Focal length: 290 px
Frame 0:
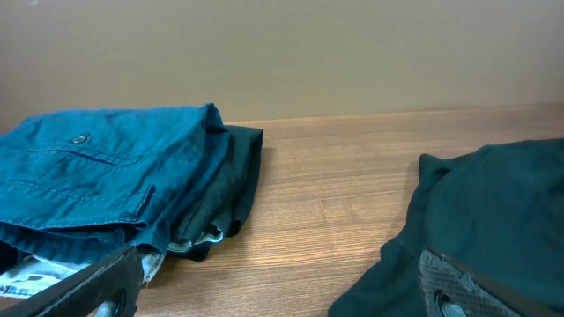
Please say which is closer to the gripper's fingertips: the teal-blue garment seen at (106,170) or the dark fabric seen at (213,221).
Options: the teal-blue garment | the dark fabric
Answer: the dark fabric
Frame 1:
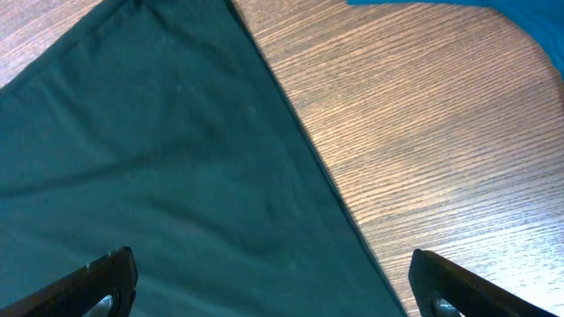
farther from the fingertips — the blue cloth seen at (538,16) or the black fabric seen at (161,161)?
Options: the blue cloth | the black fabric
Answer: the blue cloth
